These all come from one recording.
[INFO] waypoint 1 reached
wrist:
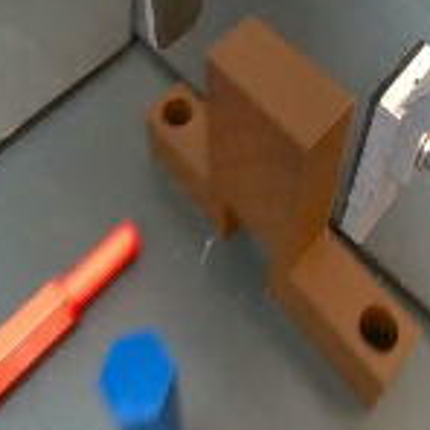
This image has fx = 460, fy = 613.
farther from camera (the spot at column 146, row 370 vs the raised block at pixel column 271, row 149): The raised block at pixel column 271, row 149
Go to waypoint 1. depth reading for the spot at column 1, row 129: 303 mm
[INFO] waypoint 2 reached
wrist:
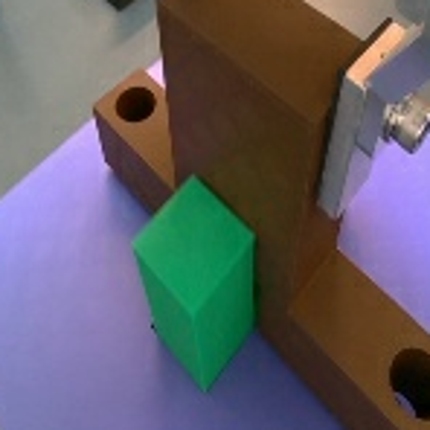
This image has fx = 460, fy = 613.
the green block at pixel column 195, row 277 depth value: 151 mm
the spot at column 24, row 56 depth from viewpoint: 374 mm
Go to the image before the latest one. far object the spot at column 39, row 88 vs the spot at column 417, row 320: The spot at column 39, row 88
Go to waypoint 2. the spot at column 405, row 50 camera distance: 96 mm
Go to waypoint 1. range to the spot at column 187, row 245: 273 mm
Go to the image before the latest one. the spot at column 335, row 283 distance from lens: 225 mm
